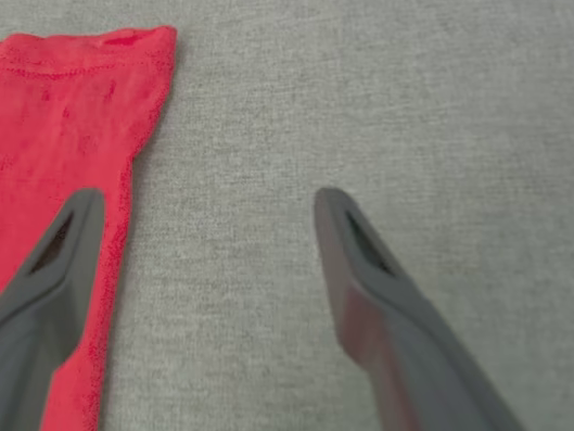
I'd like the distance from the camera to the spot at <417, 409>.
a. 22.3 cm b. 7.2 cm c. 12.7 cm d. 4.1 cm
b
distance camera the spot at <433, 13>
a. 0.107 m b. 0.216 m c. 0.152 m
b
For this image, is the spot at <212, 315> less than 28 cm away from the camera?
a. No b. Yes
b
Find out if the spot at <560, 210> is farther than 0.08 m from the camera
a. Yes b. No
a
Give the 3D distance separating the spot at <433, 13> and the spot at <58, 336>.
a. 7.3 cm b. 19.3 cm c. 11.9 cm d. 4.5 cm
b
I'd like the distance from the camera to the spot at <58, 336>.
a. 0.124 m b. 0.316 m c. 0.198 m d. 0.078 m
d
